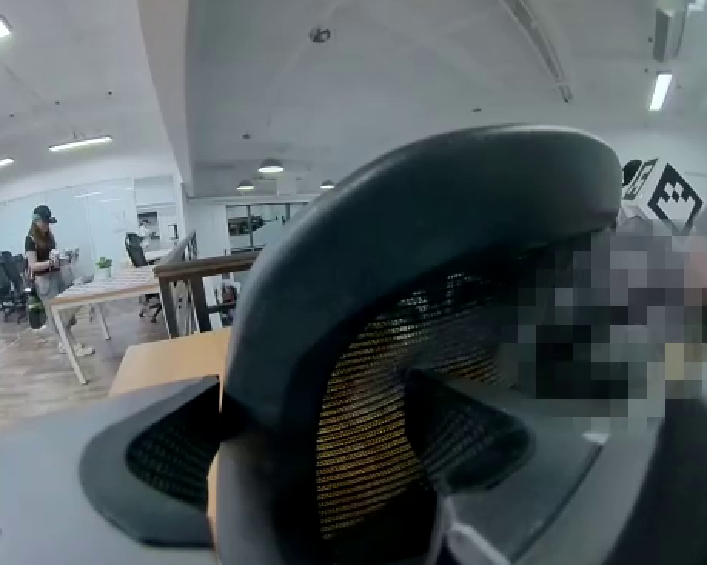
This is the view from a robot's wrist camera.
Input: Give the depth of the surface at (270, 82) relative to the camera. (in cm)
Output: about 278.8 centimetres
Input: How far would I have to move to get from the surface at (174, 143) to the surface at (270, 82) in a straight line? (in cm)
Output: about 196.7 centimetres
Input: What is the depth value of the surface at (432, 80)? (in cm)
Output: about 320.7 centimetres
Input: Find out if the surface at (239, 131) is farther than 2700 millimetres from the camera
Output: yes
